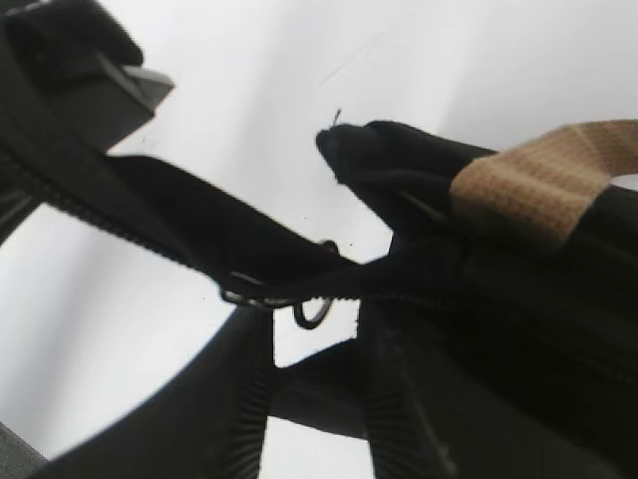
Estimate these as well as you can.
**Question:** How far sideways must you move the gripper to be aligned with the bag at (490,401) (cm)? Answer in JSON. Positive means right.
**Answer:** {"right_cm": 2.5}

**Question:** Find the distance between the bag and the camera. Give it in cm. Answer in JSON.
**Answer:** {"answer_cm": 7.2}

